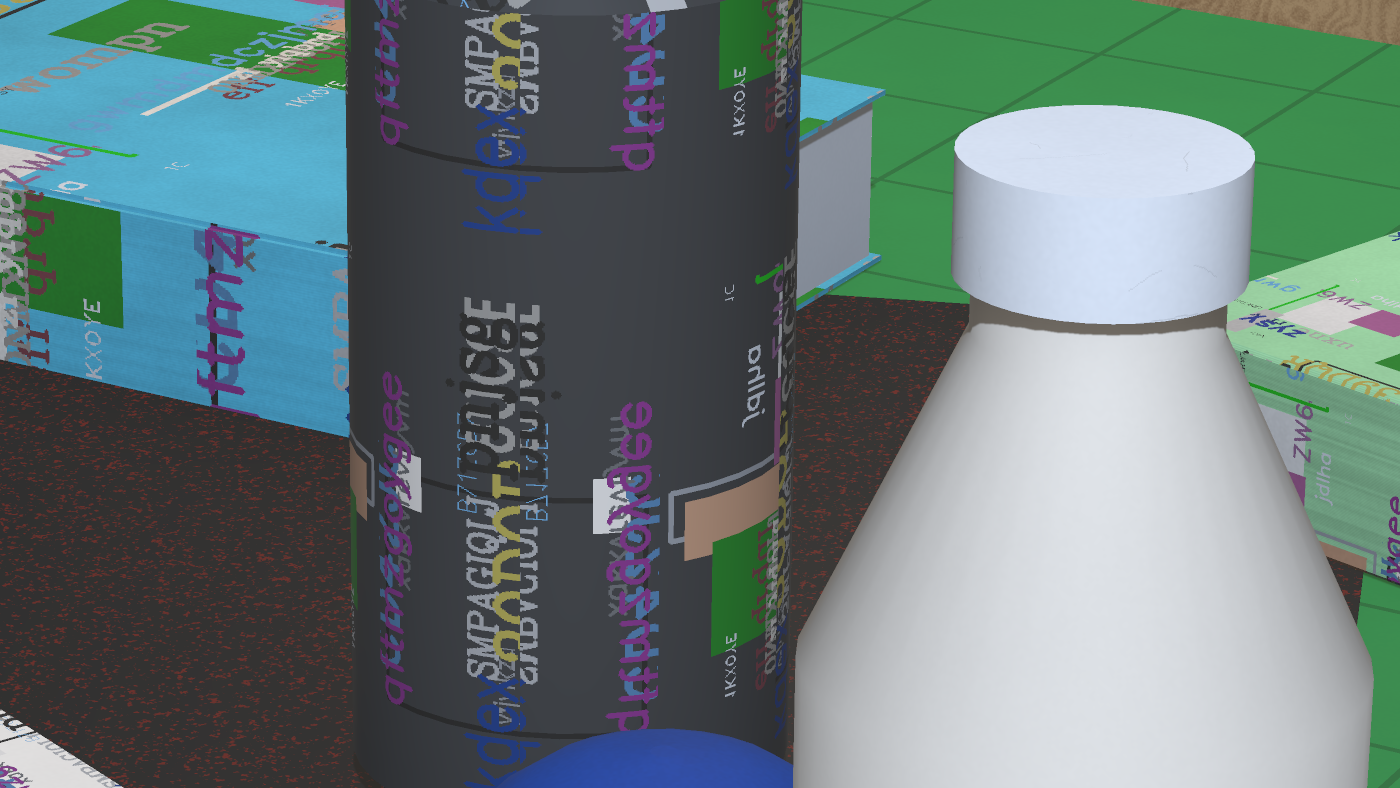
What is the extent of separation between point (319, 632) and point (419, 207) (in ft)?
0.425

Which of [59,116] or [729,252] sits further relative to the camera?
[59,116]

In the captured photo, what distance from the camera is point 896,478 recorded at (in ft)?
1.788

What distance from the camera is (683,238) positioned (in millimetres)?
764

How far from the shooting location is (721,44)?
29.82 inches

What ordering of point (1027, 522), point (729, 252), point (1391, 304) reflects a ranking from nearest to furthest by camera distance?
1. point (1027, 522)
2. point (729, 252)
3. point (1391, 304)

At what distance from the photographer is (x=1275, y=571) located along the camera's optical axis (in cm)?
53.6

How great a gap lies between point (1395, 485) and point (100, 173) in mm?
250

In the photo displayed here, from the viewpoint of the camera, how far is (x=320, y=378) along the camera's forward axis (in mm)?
957

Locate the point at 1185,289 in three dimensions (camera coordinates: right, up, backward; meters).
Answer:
(0.048, 0.010, -0.527)

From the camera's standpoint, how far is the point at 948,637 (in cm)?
53.2

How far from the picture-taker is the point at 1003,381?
53.3 cm

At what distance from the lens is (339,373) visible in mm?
954

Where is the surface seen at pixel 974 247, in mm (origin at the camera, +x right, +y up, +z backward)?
(27, 15, -531)

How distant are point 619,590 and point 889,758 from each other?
0.808 feet

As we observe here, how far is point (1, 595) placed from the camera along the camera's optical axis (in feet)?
2.915

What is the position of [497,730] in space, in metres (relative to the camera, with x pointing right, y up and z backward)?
(-0.030, -0.049, -0.788)

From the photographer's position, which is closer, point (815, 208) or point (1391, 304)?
point (1391, 304)

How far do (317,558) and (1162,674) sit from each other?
39.3cm

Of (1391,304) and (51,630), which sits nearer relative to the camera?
(51,630)

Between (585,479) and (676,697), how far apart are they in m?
0.039

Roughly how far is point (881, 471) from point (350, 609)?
111 mm

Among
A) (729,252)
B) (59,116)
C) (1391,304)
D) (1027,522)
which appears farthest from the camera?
(59,116)
